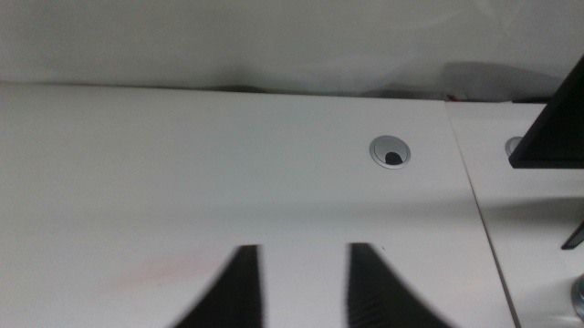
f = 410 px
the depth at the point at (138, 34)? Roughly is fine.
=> approximately 0.53 m
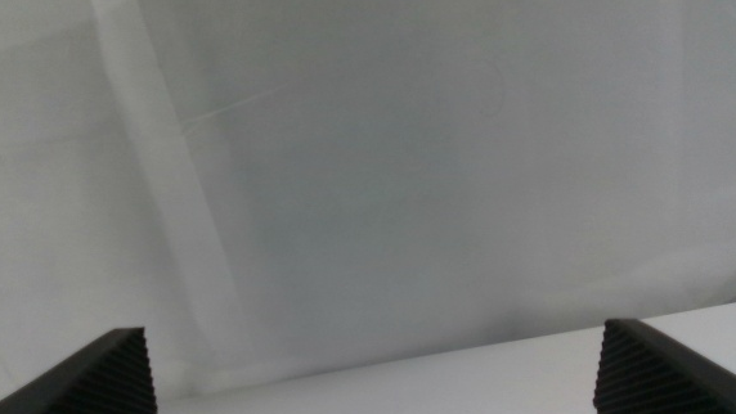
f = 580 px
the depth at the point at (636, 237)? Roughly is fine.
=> approximately 0.60 m
